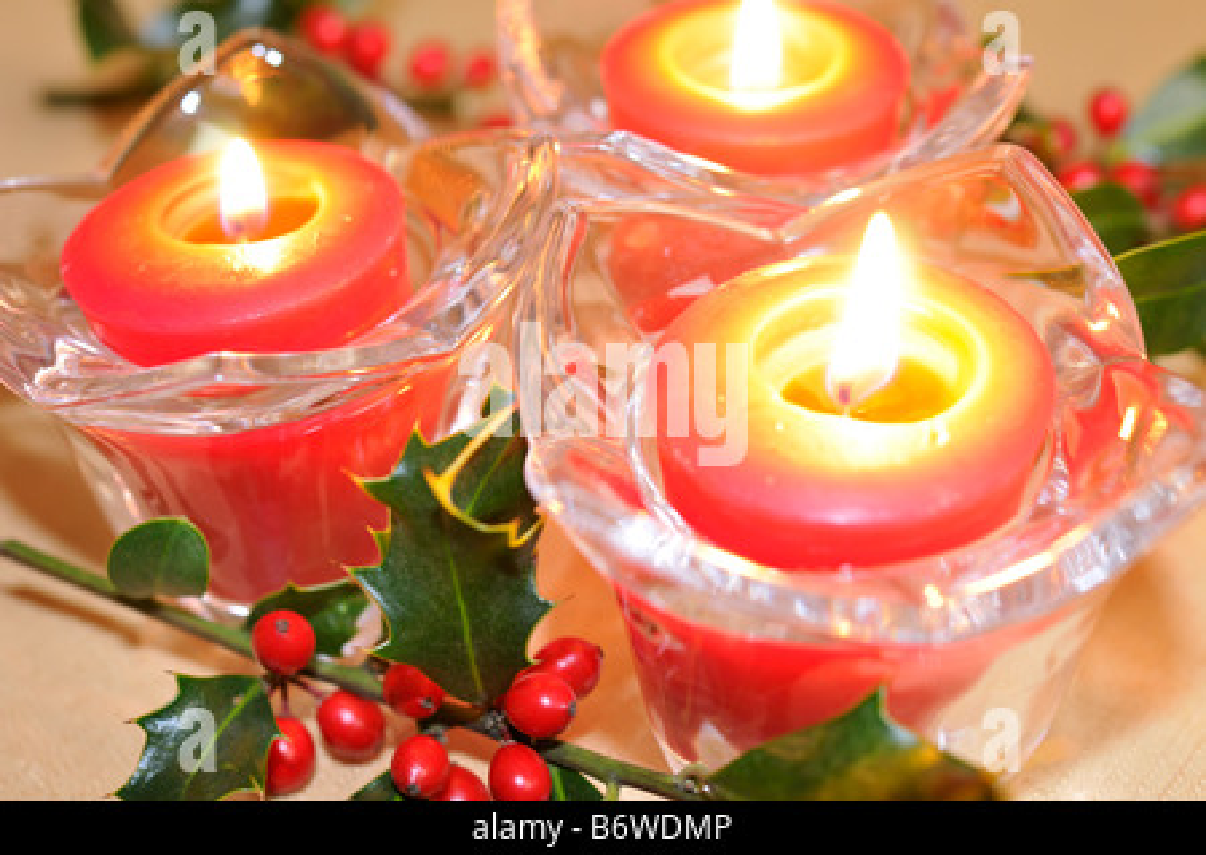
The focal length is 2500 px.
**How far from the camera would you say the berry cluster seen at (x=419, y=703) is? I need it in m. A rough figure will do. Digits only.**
0.32

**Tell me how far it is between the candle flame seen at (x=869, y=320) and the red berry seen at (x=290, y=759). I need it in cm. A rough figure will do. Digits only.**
9

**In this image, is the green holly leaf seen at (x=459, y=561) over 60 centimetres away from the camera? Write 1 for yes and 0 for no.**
0

